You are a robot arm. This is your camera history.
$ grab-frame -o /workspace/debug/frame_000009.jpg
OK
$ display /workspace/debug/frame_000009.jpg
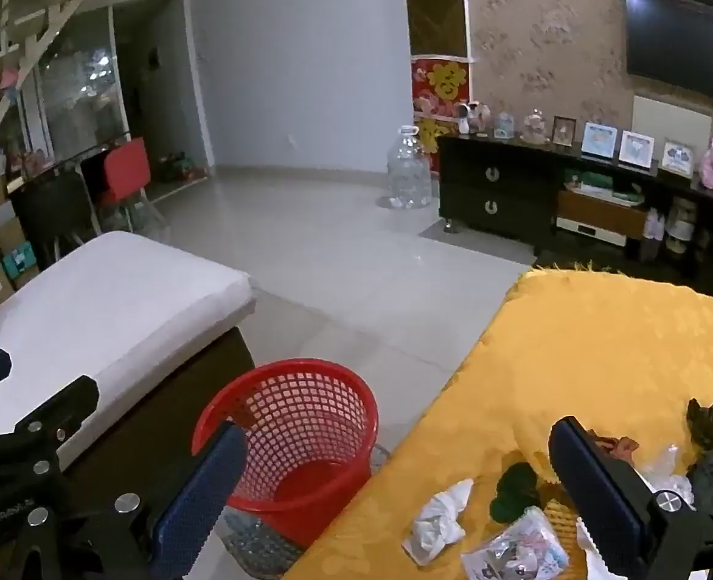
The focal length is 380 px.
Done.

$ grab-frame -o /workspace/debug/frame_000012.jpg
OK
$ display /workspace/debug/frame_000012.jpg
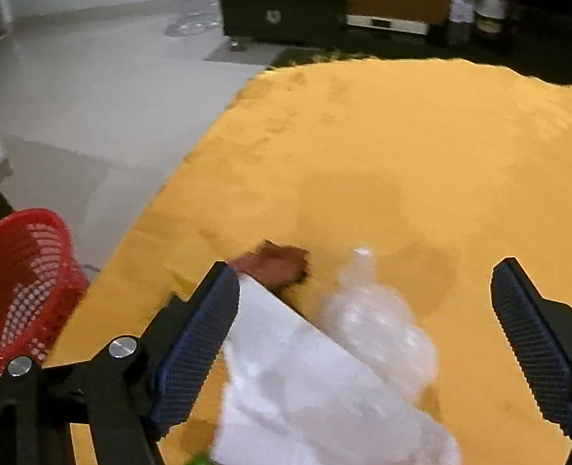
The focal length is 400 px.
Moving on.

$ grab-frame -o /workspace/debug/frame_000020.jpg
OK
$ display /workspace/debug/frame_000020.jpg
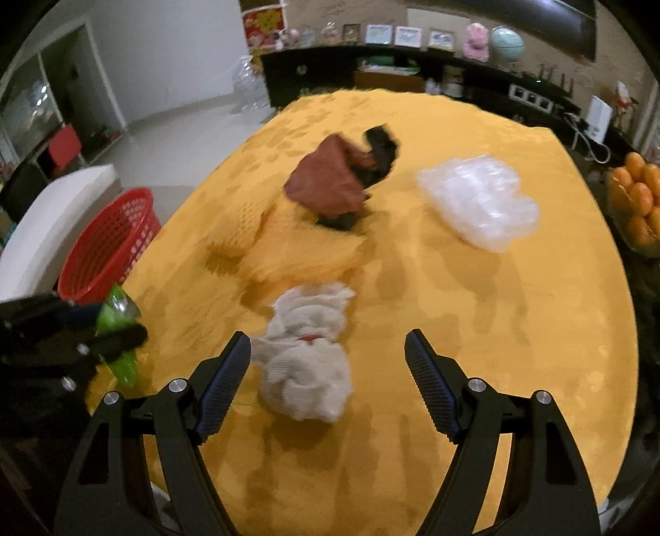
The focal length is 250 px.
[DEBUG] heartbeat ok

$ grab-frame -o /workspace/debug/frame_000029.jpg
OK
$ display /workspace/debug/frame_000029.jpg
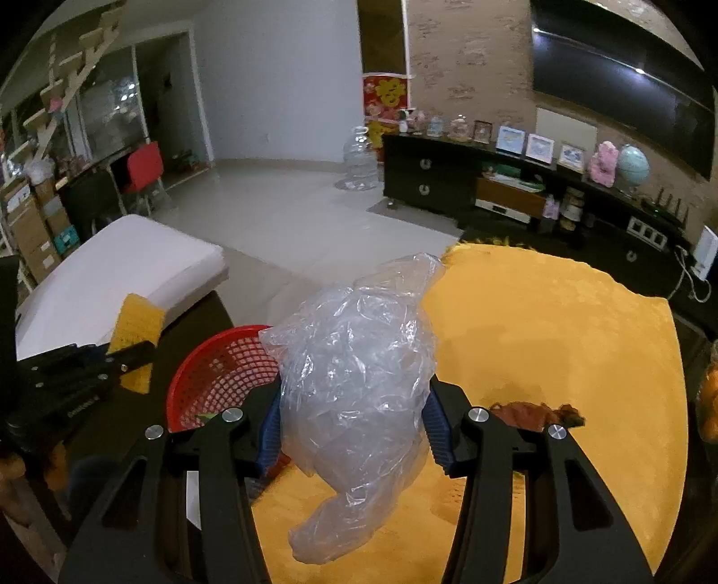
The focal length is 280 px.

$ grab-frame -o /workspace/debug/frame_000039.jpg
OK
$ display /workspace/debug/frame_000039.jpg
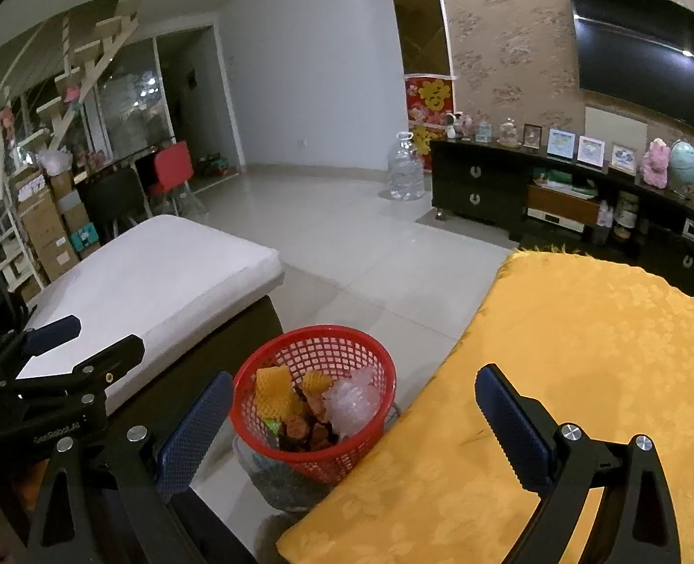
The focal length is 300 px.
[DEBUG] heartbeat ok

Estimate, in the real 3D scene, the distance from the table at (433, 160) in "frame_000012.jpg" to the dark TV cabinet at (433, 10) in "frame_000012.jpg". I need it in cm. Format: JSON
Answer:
{"value_cm": 103.1}
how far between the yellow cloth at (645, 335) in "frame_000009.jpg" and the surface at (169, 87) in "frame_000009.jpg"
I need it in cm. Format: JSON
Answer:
{"value_cm": 459.1}
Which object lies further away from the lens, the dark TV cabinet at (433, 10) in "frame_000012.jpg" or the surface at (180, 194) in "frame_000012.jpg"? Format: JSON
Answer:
{"value": "dark TV cabinet at (433, 10) in \"frame_000012.jpg\""}
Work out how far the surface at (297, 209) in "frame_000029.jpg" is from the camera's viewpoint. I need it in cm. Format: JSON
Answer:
{"value_cm": 163.4}
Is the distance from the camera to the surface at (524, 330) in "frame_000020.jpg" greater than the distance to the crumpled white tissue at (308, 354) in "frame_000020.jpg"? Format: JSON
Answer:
{"value": true}
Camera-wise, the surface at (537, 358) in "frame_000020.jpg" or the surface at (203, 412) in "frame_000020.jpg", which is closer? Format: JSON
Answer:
{"value": "surface at (203, 412) in \"frame_000020.jpg\""}
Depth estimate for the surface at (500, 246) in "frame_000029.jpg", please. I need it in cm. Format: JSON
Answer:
{"value_cm": 50.7}
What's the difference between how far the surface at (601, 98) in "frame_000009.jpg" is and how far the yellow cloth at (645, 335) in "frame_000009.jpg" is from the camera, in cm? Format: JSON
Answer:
{"value_cm": 82.2}
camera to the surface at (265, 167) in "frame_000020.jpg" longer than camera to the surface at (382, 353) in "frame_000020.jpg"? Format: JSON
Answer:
{"value": true}
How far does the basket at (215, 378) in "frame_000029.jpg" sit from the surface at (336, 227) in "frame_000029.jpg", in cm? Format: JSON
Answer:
{"value_cm": 114.7}
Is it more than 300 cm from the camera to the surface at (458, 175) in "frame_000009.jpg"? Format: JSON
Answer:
{"value": false}
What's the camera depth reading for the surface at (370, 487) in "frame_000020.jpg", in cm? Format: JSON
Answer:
{"value_cm": 10.5}
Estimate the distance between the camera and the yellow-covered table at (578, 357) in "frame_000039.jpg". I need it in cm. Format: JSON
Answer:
{"value_cm": 31.2}
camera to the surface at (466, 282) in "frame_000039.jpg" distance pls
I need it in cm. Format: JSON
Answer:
{"value_cm": 110.5}
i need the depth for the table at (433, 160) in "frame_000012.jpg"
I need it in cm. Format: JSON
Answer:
{"value_cm": 40.3}
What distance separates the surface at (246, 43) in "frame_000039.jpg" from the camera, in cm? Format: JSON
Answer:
{"value_cm": 233.1}
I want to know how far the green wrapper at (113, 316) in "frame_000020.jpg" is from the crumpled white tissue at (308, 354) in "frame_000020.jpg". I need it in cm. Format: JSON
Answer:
{"value_cm": 12.7}
